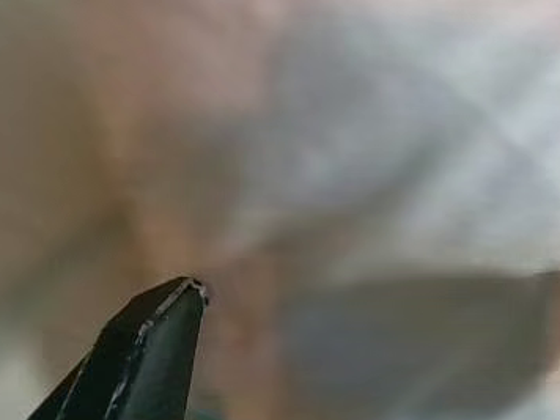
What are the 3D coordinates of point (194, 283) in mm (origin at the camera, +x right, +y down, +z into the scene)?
(-13, 12, 103)

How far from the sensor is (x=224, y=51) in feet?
0.33

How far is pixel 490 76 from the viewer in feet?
0.34

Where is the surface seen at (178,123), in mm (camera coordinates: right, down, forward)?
(-16, -14, 106)

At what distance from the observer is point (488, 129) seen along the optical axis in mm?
104

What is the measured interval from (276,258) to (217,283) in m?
0.01

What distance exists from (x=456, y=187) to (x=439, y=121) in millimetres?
11

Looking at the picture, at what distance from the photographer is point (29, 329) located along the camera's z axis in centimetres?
15.3

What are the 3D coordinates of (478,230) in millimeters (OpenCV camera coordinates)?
(33, 3, 105)

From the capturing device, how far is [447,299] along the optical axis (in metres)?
0.11

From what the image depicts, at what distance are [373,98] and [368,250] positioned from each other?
0.03 meters

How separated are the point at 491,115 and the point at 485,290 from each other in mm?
29

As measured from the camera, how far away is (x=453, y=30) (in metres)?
0.10

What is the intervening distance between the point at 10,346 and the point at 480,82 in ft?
0.38

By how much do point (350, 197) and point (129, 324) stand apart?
0.04m

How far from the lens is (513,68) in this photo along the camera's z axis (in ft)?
0.34

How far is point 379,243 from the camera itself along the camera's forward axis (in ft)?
0.35

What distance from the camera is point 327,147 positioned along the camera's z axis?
102 millimetres
